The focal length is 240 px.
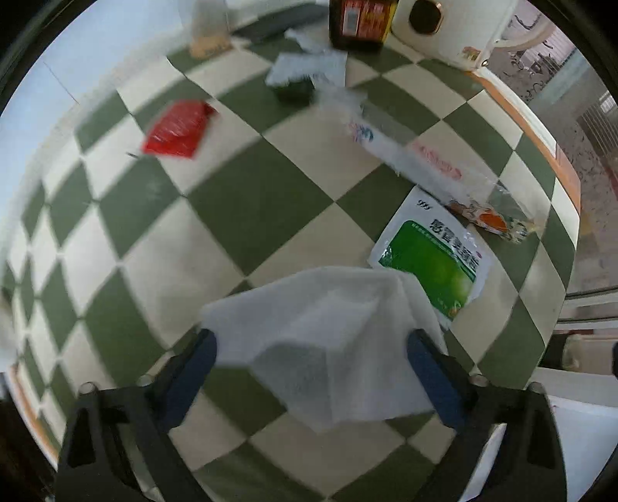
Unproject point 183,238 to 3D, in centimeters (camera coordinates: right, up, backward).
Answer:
(-10.3, 2.1, -17.2)

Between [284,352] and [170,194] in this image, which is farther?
[170,194]

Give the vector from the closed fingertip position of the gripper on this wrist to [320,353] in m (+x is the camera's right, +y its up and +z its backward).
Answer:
(0.007, -0.023, -0.015)

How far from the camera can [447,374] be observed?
0.073m

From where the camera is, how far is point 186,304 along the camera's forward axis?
0.525ft

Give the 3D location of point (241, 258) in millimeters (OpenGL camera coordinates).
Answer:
(-51, 4, -170)

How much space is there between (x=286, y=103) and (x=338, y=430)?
30.3 cm

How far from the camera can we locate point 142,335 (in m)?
0.154

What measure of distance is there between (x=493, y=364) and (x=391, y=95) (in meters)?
0.308

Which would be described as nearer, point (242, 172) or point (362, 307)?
point (362, 307)

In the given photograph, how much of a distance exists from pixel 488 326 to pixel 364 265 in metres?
0.133

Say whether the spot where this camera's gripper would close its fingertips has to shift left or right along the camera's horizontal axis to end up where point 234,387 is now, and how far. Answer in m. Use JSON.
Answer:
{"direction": "left", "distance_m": 0.055}

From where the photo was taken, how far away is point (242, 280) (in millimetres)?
167

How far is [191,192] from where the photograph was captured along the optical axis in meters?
0.181

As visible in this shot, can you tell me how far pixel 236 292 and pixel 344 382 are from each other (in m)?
0.098

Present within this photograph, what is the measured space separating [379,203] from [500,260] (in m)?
0.138

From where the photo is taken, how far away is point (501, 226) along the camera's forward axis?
0.164 meters

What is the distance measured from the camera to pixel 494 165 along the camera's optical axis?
0.202 metres

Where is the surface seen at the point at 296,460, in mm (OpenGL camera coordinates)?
(-11, -155, -140)

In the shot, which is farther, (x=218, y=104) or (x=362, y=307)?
(x=218, y=104)

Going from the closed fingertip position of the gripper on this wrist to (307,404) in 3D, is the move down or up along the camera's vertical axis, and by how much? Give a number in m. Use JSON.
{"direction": "down", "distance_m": 0.063}

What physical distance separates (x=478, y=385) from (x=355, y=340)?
88 mm

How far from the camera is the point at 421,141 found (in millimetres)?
199

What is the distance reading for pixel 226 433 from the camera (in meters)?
0.140

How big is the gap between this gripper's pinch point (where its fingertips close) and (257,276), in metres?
0.059
